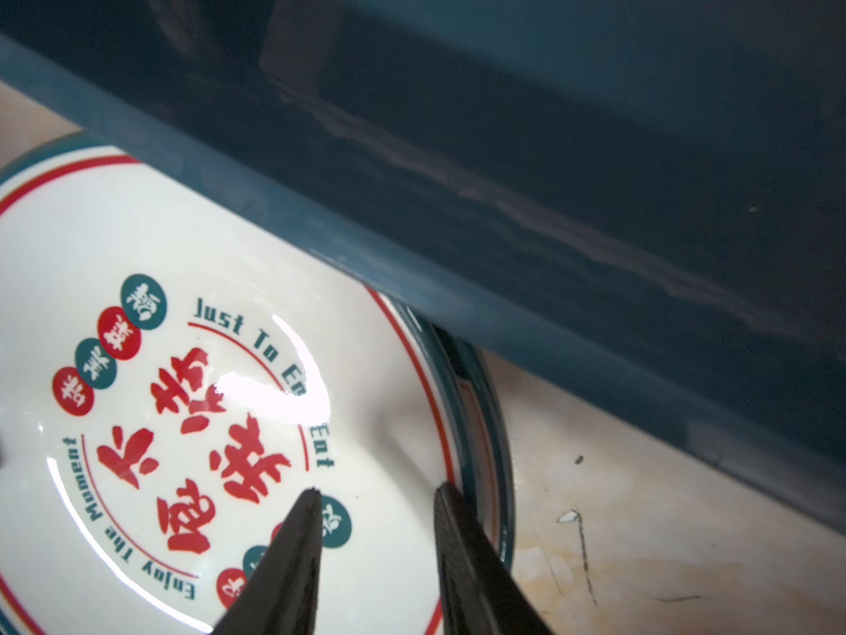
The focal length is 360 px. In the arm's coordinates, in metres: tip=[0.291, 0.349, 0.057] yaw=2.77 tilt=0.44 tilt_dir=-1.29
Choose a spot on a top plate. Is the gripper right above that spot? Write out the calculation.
Top plate: pixel (181, 375)
Going straight down, the gripper lands at: (384, 479)
Offset right in the image ~ -0.071 m
Offset up in the image ~ 0.024 m
Image right, in the arm's axes = (cos(yaw), sin(yaw)) = (cos(2.77), sin(2.77)) = (-0.932, 0.363)
Image up, in the arm's axes = (-sin(yaw), cos(yaw)) = (-0.363, -0.932)
Move = offset right * image right + offset up * image up = -0.071 * (-0.932, 0.363) + 0.024 * (-0.363, -0.932) = (0.057, -0.048) m
Goal = tip + move = (0.291, 0.349) + (0.057, -0.048) = (0.348, 0.301) m
Distance to move = sqrt(0.057**2 + (-0.048)**2) = 0.075 m
Lined up (within 0.02 m)? 0.075 >= 0.02, so no
